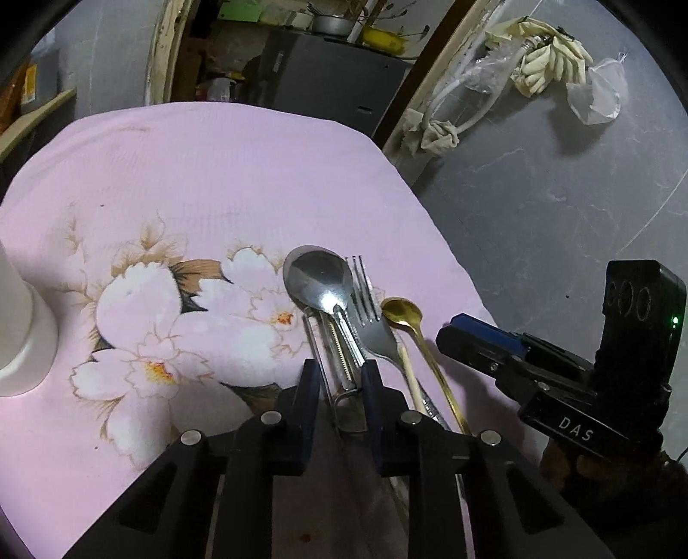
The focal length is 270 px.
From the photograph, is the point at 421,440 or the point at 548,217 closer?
the point at 421,440

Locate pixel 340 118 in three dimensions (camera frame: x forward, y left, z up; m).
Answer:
(0.916, -0.004, 0.755)

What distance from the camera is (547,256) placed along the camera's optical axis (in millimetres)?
472

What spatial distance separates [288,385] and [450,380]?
0.104m

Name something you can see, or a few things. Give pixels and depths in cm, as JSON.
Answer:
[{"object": "large steel spoon", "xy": [317, 280], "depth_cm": 15.1}, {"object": "small gold spoon", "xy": [402, 313], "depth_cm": 17.3}, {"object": "peeler", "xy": [338, 349], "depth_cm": 13.5}, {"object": "dark cabinet", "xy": [331, 81], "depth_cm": 74.6}, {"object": "fork", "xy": [369, 313], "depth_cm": 16.2}, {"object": "pink flowered cloth", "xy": [214, 181], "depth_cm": 16.9}]

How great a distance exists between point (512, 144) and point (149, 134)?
2.468 feet

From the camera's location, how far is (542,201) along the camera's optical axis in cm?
46.0

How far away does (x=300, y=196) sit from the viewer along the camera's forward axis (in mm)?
198

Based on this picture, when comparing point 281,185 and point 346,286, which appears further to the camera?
point 281,185

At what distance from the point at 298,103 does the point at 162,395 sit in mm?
1052

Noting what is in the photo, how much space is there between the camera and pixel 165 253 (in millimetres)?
124

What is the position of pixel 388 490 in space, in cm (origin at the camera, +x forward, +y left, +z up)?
(10.3, -2.3, -9.2)

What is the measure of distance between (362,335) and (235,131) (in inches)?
9.14

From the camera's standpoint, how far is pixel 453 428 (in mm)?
134

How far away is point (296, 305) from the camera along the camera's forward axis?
0.145 metres

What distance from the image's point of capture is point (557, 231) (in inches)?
17.26

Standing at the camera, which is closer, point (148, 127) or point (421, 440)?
point (421, 440)

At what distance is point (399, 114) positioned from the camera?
2.191ft
